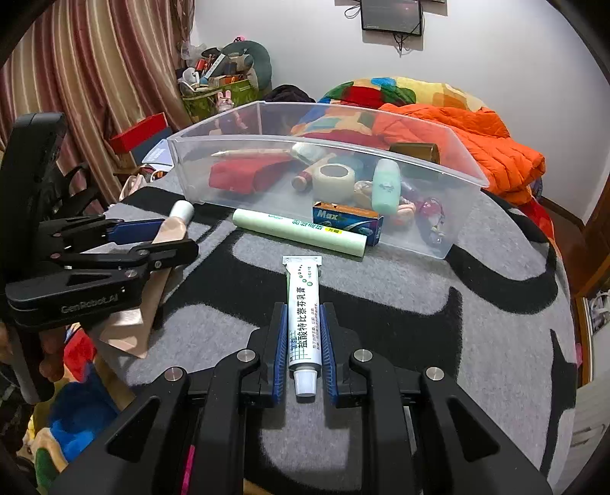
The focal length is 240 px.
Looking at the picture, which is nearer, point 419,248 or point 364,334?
point 364,334

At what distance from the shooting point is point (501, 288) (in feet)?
0.44

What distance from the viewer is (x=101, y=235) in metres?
0.14

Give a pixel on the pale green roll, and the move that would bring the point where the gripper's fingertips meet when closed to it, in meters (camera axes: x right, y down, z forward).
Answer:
[300, 232], offset (0.000, -0.051, 0.038)

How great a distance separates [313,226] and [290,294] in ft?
0.20

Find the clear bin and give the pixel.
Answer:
[183,152]

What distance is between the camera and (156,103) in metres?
1.28

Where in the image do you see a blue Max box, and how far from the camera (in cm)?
(347, 221), 16.2 cm

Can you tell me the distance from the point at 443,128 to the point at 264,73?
1783mm

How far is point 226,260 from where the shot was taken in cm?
16.6

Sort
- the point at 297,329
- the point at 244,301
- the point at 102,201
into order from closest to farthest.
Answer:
the point at 297,329
the point at 244,301
the point at 102,201

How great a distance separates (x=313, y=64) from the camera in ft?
4.39

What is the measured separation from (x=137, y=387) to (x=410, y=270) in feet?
0.64

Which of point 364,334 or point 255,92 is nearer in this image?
point 364,334

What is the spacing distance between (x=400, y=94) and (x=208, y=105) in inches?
57.31

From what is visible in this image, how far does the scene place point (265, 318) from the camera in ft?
0.43

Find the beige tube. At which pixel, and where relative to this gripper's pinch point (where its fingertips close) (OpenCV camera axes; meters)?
[171, 228], offset (-0.105, -0.056, 0.041)

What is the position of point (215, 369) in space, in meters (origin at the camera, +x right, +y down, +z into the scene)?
(-0.028, 0.039, 0.069)

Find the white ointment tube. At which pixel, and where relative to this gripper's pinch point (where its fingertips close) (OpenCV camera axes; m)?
(302,304), offset (0.000, -0.010, -0.010)

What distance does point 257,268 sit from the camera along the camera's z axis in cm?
15.9

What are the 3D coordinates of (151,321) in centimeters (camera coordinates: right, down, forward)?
(-9.3, 4.3, 12.3)

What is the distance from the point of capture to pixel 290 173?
0.16 meters
